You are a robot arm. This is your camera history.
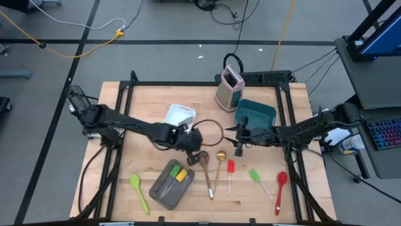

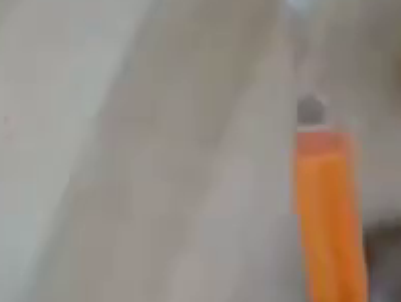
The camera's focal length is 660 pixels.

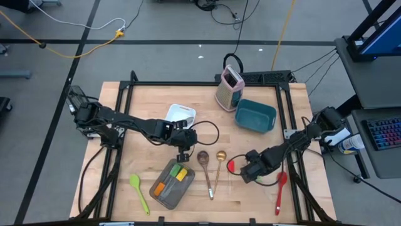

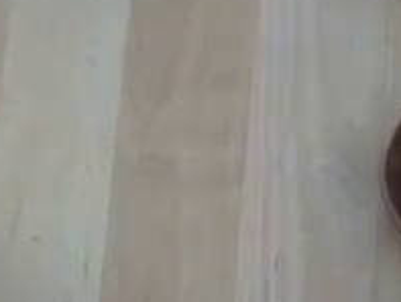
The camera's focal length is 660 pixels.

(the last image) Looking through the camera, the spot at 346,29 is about twenty-four centimetres away.
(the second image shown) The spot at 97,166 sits twenty-four centimetres from the camera.
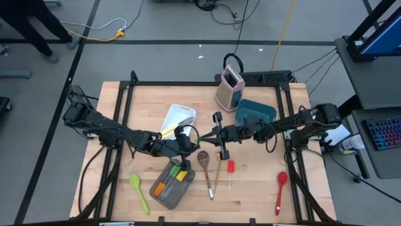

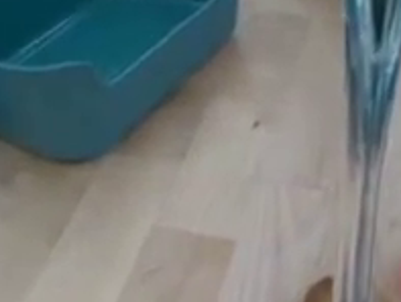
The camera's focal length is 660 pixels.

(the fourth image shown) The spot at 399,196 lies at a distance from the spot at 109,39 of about thirteen centimetres.
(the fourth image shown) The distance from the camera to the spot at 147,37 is twenty-five centimetres.
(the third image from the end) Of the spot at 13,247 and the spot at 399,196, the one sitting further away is the spot at 13,247.
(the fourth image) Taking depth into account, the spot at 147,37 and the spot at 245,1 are four centimetres apart.
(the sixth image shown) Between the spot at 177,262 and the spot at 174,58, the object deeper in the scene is the spot at 174,58.
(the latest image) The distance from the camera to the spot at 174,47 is forty-two centimetres.
